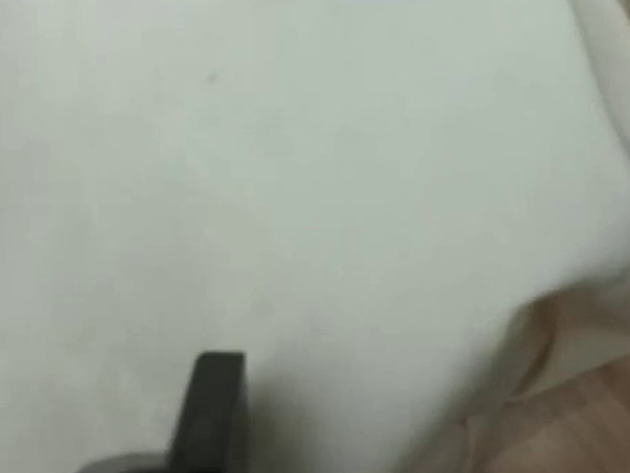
[request] Estimate the camera's range to point (292, 217). Report lengths in mm.
[reply] 189
[request] Along the viewing direction, how far away is point (627, 316) in mm?
[reply] 194
[request] If I'm looking through this camera, how far away is point (462, 25) in mm?
[reply] 191
[request] Report the depth value at point (454, 244). Report lengths in mm.
[reply] 180
[request] dist point (509, 98) to point (292, 217) in mm?
[reply] 45
[request] Where along the depth axis is point (374, 262), counting from the camera in mm?
[reply] 183
[request] Estimate the camera's range to point (459, 454). Report lengths in mm.
[reply] 190
